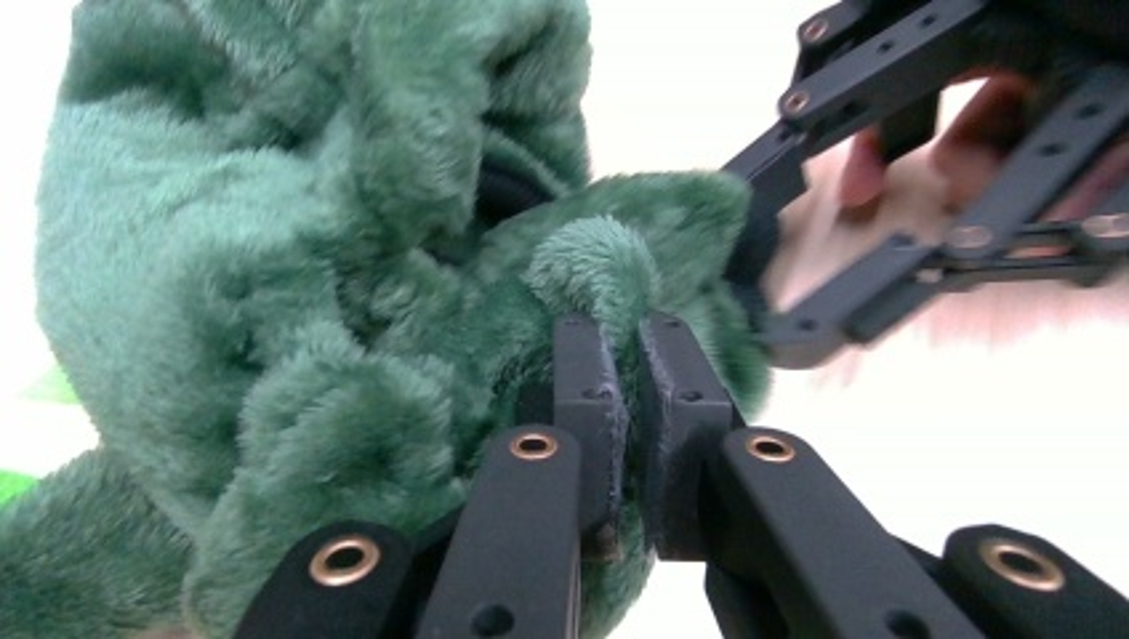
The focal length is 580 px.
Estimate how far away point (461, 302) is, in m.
0.11
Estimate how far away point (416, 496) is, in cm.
8.9
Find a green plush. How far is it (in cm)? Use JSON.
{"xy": [296, 315], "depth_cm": 8.9}
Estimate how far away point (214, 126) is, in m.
0.10
